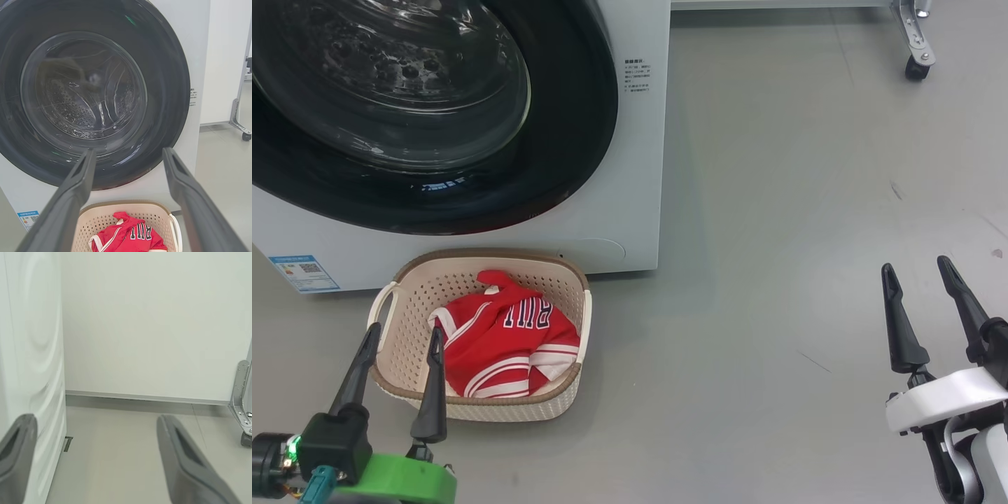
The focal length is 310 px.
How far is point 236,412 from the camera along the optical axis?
3.655ft

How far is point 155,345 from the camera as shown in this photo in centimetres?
107.8

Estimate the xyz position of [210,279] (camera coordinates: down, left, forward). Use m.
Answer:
(-0.287, -0.244, 0.992)

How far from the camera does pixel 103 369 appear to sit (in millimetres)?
1116

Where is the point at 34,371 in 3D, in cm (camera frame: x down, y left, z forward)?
(-1.3, 17.4, 57.3)

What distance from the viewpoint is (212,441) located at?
1.02 m

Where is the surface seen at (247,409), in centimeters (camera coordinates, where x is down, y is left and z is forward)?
(11.4, -42.5, 114.4)

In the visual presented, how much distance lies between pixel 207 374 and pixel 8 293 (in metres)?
0.82

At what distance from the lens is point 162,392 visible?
3.762 ft

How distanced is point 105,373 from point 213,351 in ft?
1.21

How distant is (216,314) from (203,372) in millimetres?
197

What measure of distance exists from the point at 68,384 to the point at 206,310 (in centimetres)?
52.6

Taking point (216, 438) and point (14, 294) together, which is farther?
point (216, 438)

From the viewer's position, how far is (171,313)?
3.402 feet

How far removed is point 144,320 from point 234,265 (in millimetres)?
294

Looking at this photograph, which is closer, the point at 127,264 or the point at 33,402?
the point at 33,402

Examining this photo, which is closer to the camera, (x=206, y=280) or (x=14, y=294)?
(x=14, y=294)

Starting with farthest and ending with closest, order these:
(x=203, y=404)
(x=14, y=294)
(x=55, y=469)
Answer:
(x=203, y=404), (x=55, y=469), (x=14, y=294)

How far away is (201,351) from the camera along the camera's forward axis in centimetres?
108.3

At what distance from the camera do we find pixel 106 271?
994 millimetres

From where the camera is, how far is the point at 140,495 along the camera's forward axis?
769mm

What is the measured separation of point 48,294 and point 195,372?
61.7 cm

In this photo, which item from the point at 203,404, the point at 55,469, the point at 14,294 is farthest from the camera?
the point at 203,404
